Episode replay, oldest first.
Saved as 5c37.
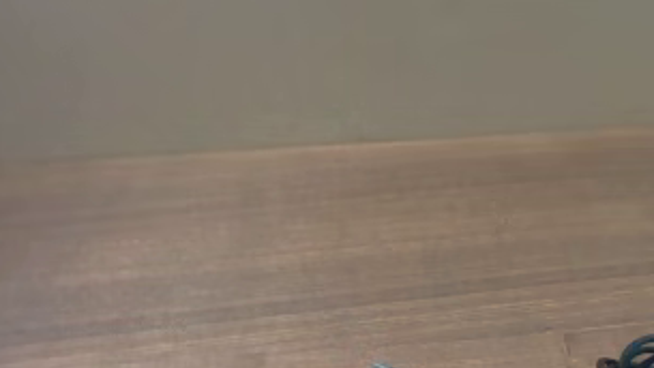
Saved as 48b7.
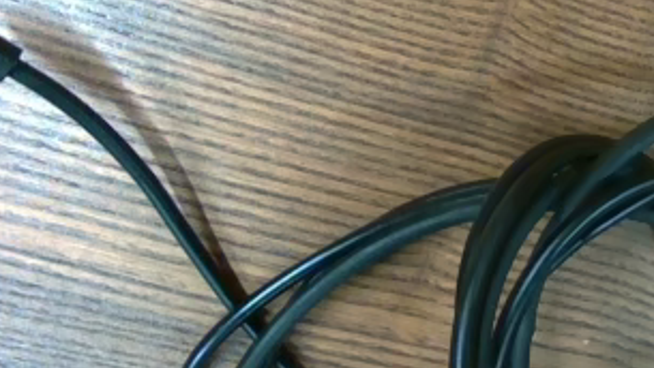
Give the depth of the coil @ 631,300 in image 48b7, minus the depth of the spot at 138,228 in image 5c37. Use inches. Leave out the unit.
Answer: -15.7
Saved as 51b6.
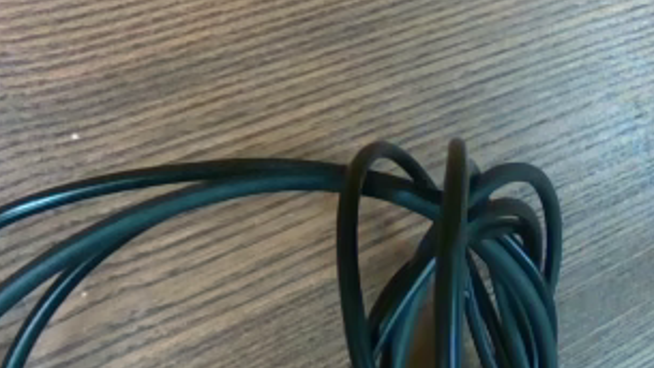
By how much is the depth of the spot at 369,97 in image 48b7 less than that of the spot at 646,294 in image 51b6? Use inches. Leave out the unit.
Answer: 2.1
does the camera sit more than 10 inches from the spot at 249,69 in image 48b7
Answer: No
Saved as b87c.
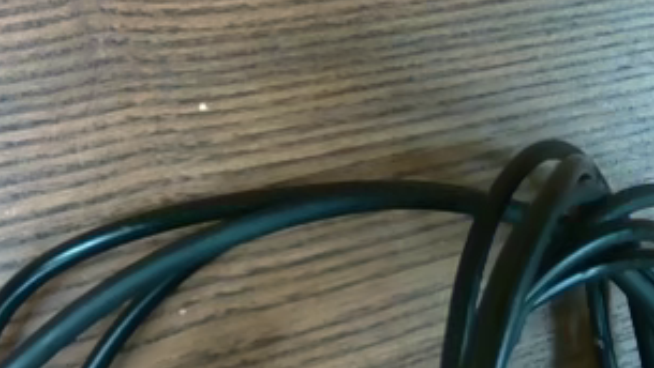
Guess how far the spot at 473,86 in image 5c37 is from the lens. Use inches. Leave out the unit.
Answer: 23.6
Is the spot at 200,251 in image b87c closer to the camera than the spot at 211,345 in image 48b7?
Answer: Yes
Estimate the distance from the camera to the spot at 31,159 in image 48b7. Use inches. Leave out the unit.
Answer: 5.7
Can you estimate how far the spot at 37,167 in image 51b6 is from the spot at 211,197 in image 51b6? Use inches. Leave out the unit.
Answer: 1.3
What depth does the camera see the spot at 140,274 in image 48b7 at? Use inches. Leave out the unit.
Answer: 5.7
